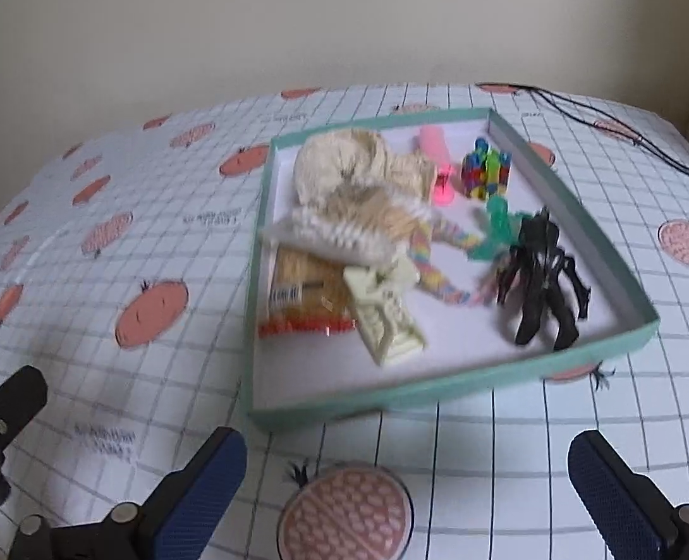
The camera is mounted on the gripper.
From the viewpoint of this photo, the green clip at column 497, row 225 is 25.1 cm away.
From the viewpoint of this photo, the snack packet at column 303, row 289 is 22.4 cm away.
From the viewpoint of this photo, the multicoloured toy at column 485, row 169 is 27.3 cm away.
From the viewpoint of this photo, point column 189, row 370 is 23.5 cm away.
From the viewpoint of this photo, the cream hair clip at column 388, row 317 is 18.9 cm away.
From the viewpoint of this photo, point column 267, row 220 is 30.0 cm away.
